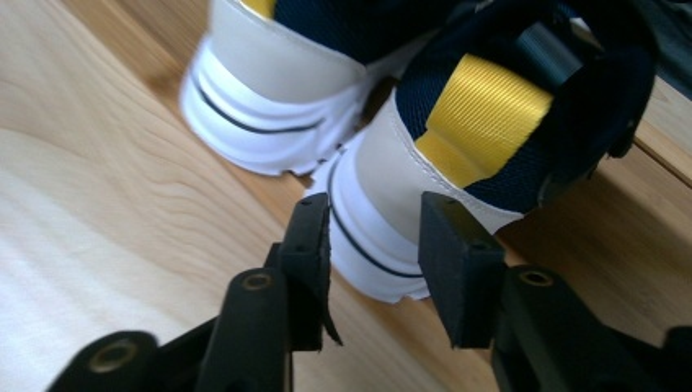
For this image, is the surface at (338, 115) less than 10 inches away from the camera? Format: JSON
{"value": true}
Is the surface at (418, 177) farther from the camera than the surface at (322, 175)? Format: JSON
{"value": false}
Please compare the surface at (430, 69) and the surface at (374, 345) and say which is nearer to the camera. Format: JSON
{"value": "surface at (430, 69)"}
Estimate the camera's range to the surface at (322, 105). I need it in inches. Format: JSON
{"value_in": 6.0}
